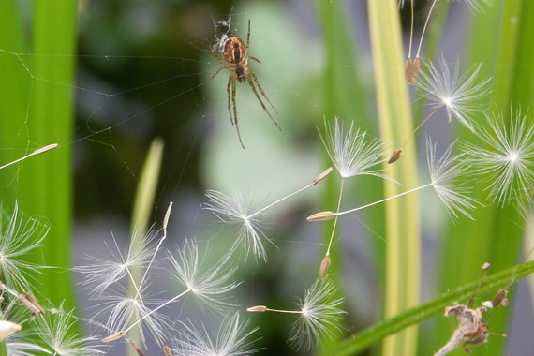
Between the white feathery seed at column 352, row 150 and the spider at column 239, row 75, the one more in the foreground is the white feathery seed.
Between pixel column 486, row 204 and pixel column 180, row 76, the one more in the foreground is pixel column 486, row 204.
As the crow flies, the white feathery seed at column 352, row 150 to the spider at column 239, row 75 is 2.9 cm.
